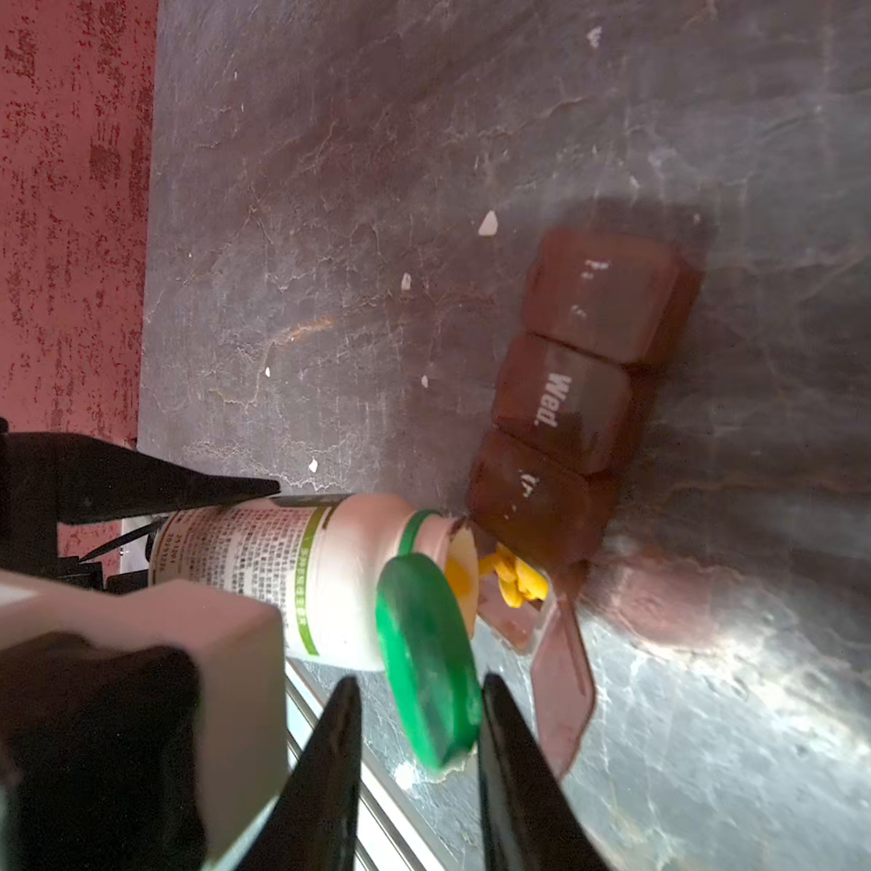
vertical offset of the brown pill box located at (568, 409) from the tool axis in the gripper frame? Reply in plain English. Move the gripper 1.2 inches up.
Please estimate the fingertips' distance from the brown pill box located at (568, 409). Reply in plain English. I estimate 3.2 inches.
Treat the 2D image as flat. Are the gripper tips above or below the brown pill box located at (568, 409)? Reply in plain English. The gripper tips appear below the brown pill box located at (568, 409) in the 2D image.
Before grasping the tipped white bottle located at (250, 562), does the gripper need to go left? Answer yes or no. yes
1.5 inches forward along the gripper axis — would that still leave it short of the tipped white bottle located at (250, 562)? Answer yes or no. yes
